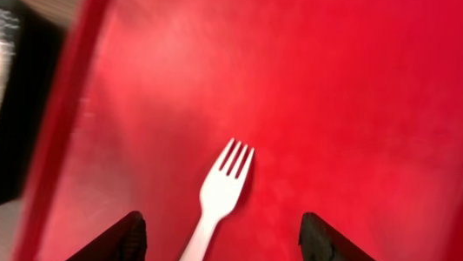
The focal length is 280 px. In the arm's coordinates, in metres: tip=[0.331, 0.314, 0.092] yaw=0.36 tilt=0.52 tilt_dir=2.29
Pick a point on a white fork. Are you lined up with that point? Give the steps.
White fork: at (221, 187)
Spot straight below the gripper: (251, 181)
Error right in the picture ≈ -0.020 m
Error up in the picture ≈ -0.005 m
Picture right, in the arm's axes = (cos(yaw), sin(yaw)) = (cos(0.36), sin(0.36)) = (0.936, 0.352)
Picture up, in the arm's axes = (-sin(yaw), cos(yaw)) = (-0.352, 0.936)
Move = error right * picture right + error up * picture up = -0.020 * (0.936, 0.352) + (-0.005) * (-0.352, 0.936) = (-0.017, -0.012) m
Goal = tip + move = (0.331, 0.314) + (-0.017, -0.012) = (0.314, 0.302) m
Length of the move = sqrt((-0.017)^2 + (-0.012)^2) = 0.021 m
Lined up (within 0.02 m)? 0.021 >= 0.02, so no
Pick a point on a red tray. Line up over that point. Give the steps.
Red tray: at (330, 63)
Spot straight below the gripper: (251, 181)
Error right in the picture ≈ 0.052 m
Error up in the picture ≈ 0.079 m
Picture right, in the arm's axes = (cos(yaw), sin(yaw)) = (cos(0.36), sin(0.36)) = (0.936, 0.352)
Picture up, in the arm's axes = (-sin(yaw), cos(yaw)) = (-0.352, 0.936)
Move = error right * picture right + error up * picture up = 0.052 * (0.936, 0.352) + 0.079 * (-0.352, 0.936) = (0.021, 0.092) m
Goal = tip + move = (0.331, 0.314) + (0.021, 0.092) = (0.352, 0.406) m
Length of the move = sqrt(0.021^2 + 0.092^2) = 0.094 m
Lined up to begin with (within 0.02 m)? 0.094 >= 0.02, so no
